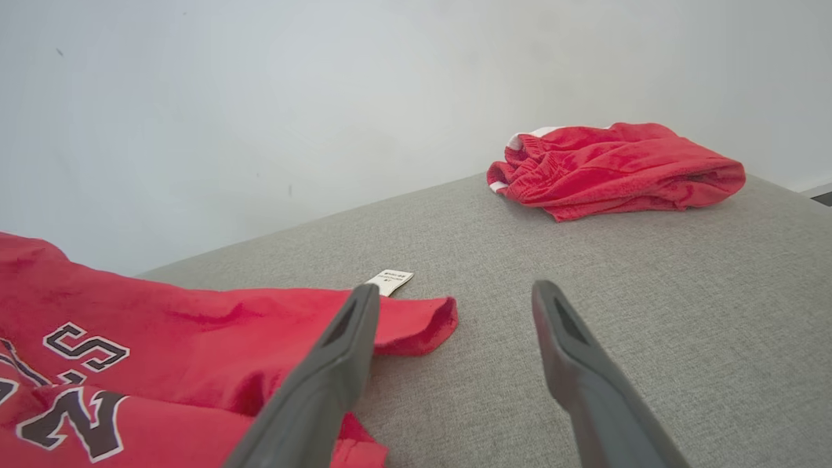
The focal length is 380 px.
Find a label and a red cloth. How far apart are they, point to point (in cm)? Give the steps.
Label: pixel (390, 279), depth ≈ 28.2 cm
Red cloth: pixel (579, 170), depth ≈ 29.6 cm
Gap in the image plane ≈ 16.6 cm
Depth gap = 29.6 − 28.2 = 1.4 cm
Straight-line distance = √(gap in the image plane² + depth gap²) = √(16.6² + 1.4²) = 16.7 cm
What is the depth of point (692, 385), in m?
0.177
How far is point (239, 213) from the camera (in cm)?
58.4
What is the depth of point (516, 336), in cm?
21.9
